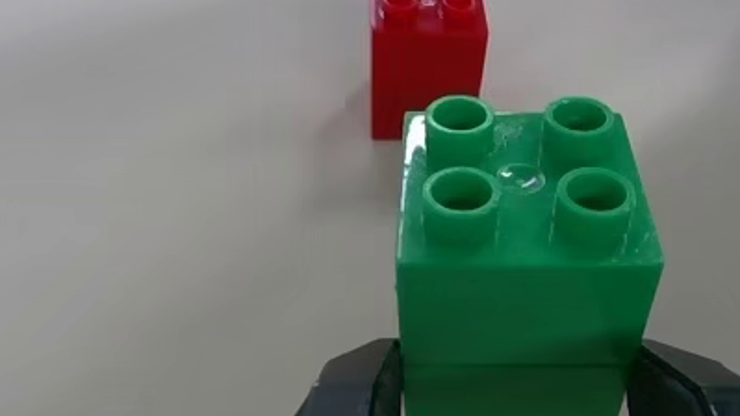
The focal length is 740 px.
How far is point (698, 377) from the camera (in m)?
0.08
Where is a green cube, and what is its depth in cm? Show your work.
Position in the image: (523, 266)
Opposite edges: (397, 269), (663, 269)
Size in pixels = 663 - 397 = 266 px
True size: about 3.1 cm
Distance from the camera = focal length * true size / size in pixels = 740 * 3.1 / 266 = 8.6 cm
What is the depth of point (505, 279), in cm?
8.6
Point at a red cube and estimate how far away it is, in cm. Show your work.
Position in the image: (427, 34)
Opposite edges: (371, 50), (486, 50)
Size in pixels = 486 - 371 = 115 px
True size: about 3.2 cm
Distance from the camera = focal length * true size / size in pixels = 740 * 3.2 / 115 = 20.6 cm
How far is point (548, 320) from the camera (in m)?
0.09
